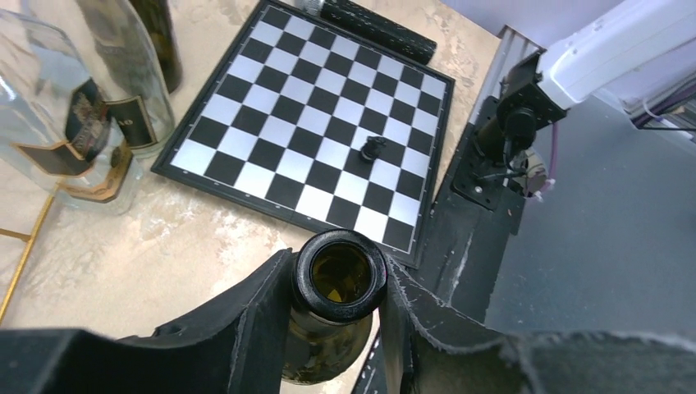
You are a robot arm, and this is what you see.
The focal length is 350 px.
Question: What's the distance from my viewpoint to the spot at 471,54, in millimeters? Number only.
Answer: 618

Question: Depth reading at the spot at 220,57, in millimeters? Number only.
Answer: 474

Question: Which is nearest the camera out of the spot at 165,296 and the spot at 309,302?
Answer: spot at 309,302

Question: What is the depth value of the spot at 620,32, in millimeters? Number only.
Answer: 321

